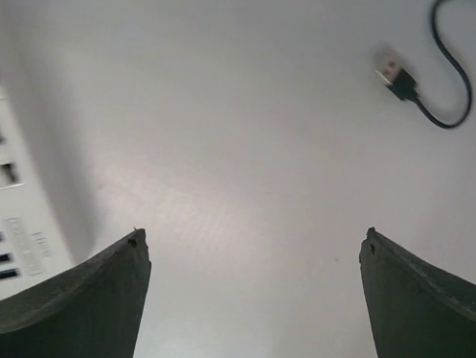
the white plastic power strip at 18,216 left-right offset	12.0 cm left
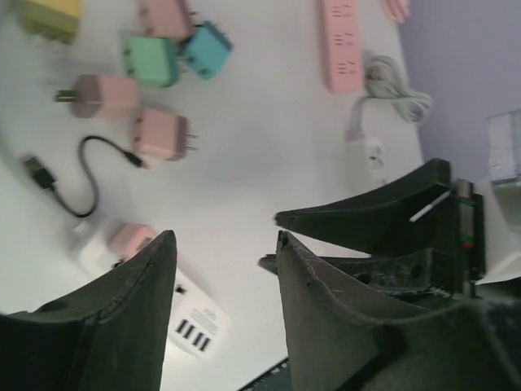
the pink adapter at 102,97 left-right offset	9.8 cm left
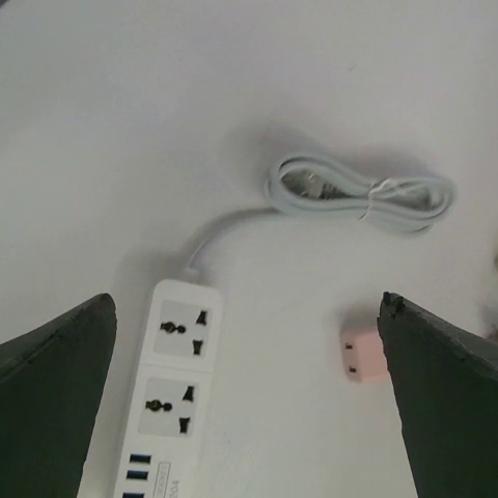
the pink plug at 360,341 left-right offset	8.6 cm right
